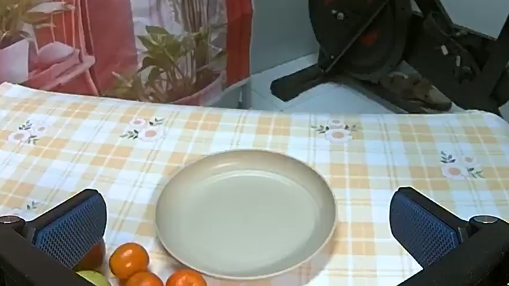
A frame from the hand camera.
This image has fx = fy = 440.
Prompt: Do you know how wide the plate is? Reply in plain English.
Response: I'd say 19.4 cm.

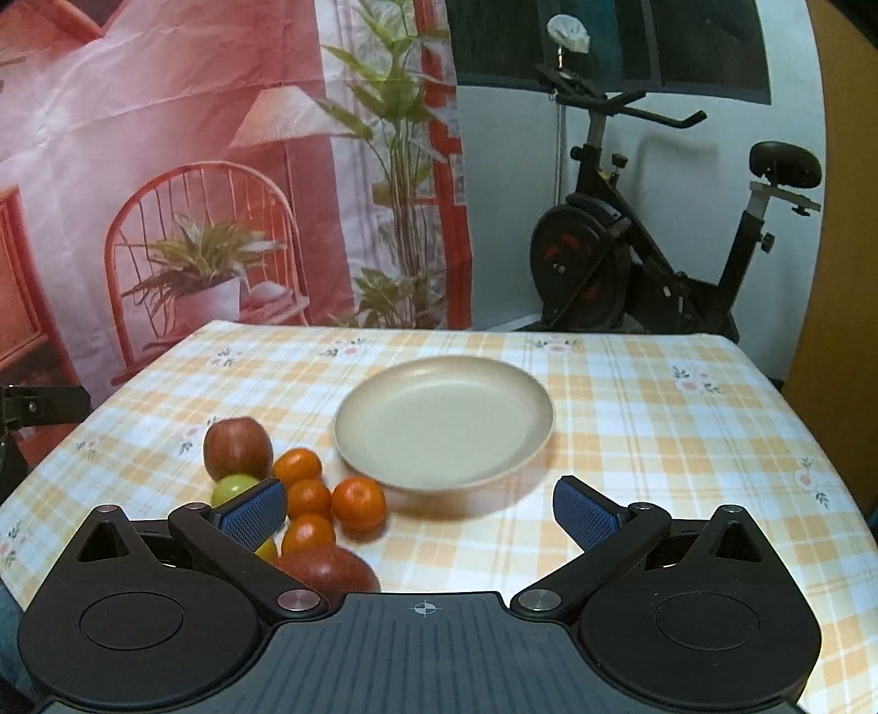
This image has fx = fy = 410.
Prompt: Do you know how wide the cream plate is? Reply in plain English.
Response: I'd say 19.4 cm.

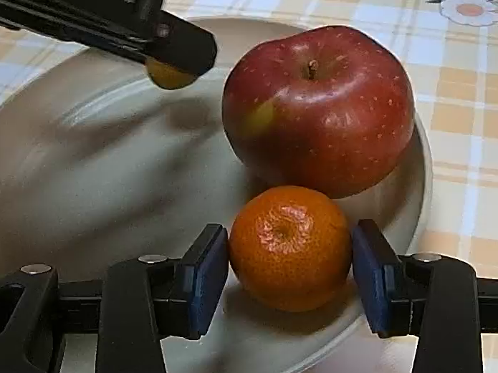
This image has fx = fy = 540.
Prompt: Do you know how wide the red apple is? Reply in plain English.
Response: I'd say 6.4 cm.

